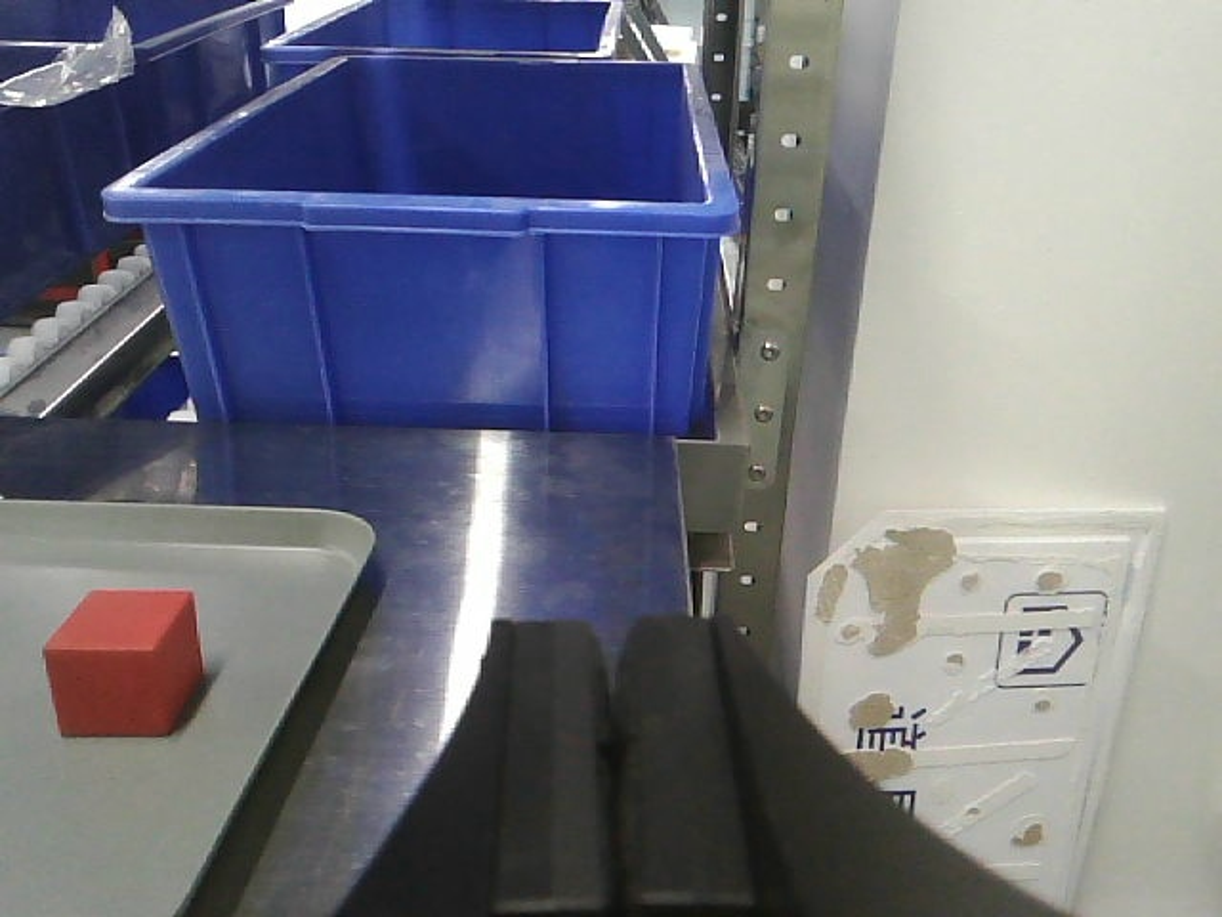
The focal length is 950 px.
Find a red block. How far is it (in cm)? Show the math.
Location: (126, 661)
Opposite edges: (125, 589), (125, 736)
Apparent size = 736 - 589 = 147 px
Actual size ≈ 4.7 cm
Distance = focal length × actual size / apparent size = 950 × 4.7 / 147 = 30.4 cm
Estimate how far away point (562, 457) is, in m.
0.52
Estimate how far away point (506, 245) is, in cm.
51.2
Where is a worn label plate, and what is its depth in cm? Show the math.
Location: (974, 669)
Opposite edges: (802, 635), (1120, 710)
Apparent size = √((1120 - 802)² + (710 - 635)²) = 327 px
Actual size ≈ 30.3 cm
Distance = focal length × actual size / apparent size = 950 × 30.3 / 327 = 88.0 cm
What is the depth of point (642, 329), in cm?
53.7
